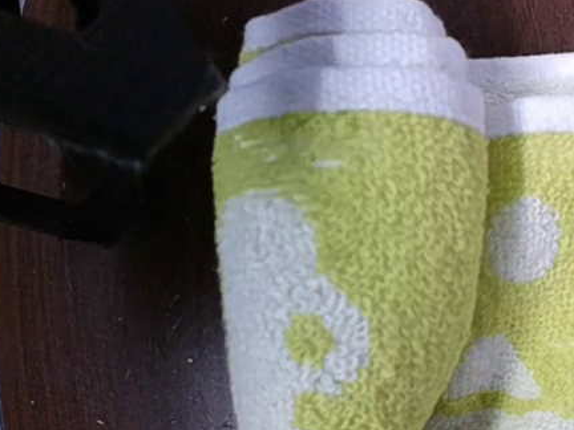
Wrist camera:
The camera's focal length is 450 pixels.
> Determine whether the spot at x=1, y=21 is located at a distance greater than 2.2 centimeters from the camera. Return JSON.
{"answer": true}
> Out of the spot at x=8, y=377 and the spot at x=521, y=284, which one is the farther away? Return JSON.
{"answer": "spot at x=8, y=377"}
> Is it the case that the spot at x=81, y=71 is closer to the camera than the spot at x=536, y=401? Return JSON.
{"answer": true}
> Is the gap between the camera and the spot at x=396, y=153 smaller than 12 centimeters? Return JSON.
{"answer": true}
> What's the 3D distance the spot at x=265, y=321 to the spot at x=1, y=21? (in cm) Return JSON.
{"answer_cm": 4}
